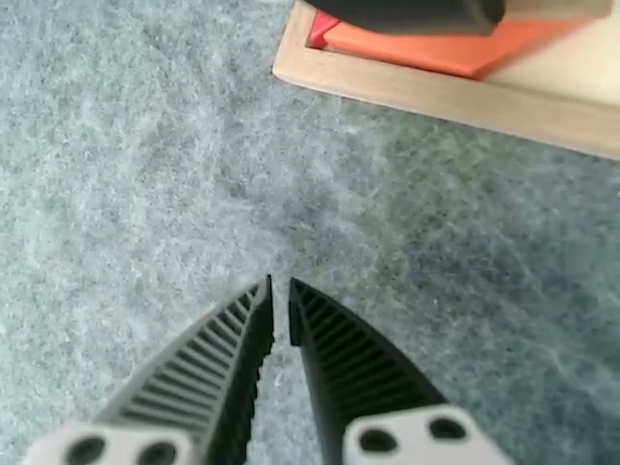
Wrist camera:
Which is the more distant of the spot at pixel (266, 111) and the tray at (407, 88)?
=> The spot at pixel (266, 111)
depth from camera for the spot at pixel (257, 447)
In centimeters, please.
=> About 15.1 cm
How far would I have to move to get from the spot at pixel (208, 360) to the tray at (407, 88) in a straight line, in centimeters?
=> About 9.3 cm
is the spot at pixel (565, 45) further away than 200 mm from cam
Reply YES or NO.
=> NO
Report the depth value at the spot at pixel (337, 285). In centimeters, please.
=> About 14.2 cm
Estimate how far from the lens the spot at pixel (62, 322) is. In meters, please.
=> About 0.194 m
